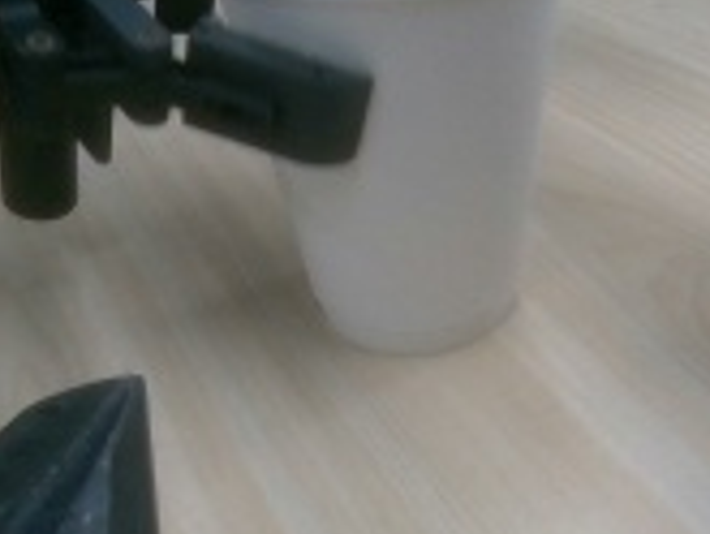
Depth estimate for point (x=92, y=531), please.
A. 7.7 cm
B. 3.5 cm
A.
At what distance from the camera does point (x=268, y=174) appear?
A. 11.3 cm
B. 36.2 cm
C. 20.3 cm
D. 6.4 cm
B.
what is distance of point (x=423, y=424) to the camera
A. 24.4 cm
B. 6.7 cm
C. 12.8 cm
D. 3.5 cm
A.
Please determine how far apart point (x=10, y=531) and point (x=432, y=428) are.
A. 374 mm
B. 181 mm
B.
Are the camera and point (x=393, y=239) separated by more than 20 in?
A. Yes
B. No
B.
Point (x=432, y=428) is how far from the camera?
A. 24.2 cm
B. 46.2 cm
A.
